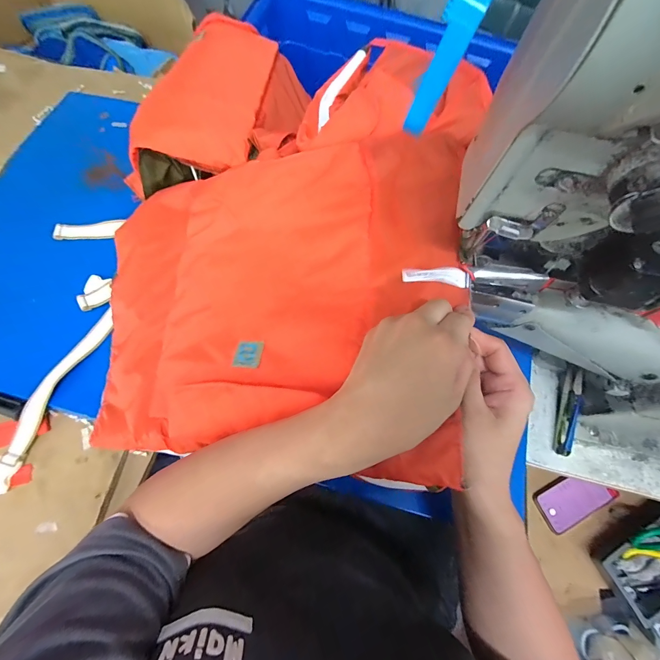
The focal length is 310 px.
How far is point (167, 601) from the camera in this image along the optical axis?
224mm

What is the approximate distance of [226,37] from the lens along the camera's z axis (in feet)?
1.578

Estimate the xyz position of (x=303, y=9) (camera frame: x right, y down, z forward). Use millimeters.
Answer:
(-86, -1032, 991)

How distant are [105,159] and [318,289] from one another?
51.1 centimetres

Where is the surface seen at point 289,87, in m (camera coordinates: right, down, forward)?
(-0.070, -0.424, 0.539)

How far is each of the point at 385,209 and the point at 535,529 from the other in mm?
680

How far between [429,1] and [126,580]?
1875 millimetres

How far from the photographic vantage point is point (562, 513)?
604 millimetres

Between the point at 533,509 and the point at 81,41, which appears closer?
the point at 533,509

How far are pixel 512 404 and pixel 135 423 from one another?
16.24 inches

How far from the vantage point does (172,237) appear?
1.418 feet

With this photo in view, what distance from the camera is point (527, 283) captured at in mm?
269

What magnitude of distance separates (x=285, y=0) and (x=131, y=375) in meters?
1.241

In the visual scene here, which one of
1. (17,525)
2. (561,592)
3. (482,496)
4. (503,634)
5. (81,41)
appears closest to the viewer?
(482,496)

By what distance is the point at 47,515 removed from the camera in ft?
1.300

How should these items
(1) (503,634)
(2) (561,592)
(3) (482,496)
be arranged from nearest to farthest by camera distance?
(3) (482,496) → (1) (503,634) → (2) (561,592)

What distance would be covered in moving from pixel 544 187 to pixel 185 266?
16.03 inches

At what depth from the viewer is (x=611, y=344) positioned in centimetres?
30.5

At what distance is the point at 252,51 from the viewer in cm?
49.6

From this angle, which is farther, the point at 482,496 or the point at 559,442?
the point at 559,442

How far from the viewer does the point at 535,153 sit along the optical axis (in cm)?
15.7

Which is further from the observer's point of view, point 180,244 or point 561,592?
point 561,592

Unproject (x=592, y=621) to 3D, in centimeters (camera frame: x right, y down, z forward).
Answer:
(46.4, 51.5, 54.4)
